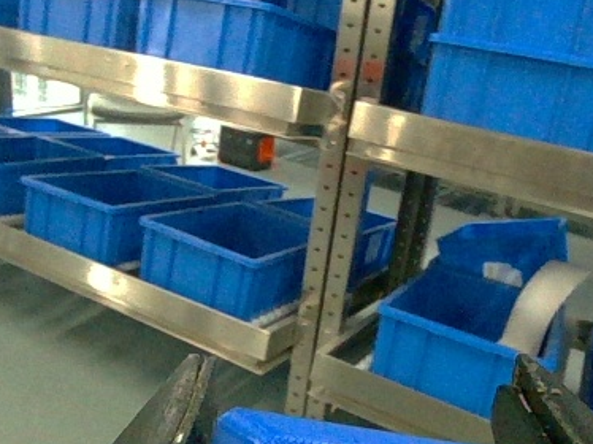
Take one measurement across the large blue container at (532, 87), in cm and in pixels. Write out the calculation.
Physical span ≈ 13.9 cm
Opposite edges: (525, 135), (538, 56)
Span in the image = sqrt((538 - 525)^2 + (135 - 56)^2) = 80 px
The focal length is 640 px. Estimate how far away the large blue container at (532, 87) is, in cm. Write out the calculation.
Depth = focal length * physical span / span in the image = 640 * 13.9 / 80 = 111.2 cm
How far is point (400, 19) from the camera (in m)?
1.361
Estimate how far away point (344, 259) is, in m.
1.488
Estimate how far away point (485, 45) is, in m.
1.124
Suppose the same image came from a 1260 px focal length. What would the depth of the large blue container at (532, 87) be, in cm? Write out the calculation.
Depth = focal length * physical span / span in the image = 1260 * 13.9 / 80 = 218.9 cm
